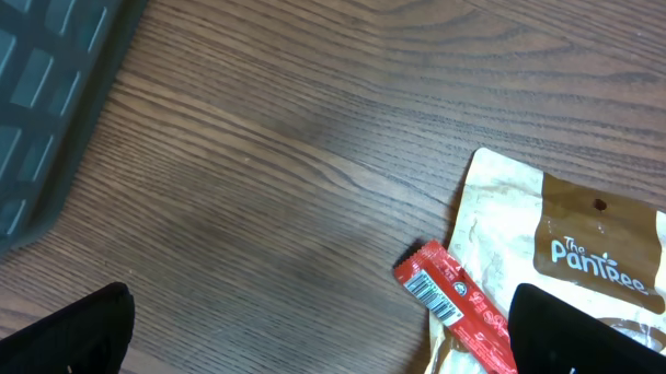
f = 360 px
the brown snack pouch located at (567, 237) distance from viewpoint:
200 millimeters
axial distance tip to the red stick packet located at (431, 275):
90 millimeters
lateral correction for the red stick packet located at (431, 275):
right
the brown snack pouch located at (567, 237) side relative to gripper (left/right):
right
